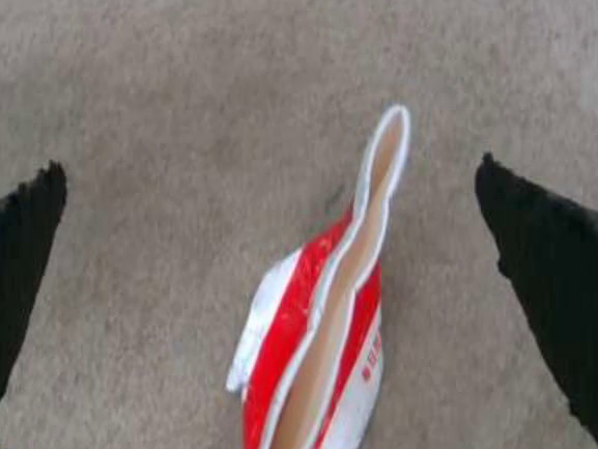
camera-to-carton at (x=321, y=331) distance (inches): 8.5
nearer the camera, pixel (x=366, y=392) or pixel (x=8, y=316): pixel (x=8, y=316)
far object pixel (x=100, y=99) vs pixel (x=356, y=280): pixel (x=100, y=99)
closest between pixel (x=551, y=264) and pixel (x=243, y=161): pixel (x=551, y=264)
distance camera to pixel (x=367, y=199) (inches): 9.7
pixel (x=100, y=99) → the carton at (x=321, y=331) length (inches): 11.0
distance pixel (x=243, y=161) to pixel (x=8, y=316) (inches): 11.0
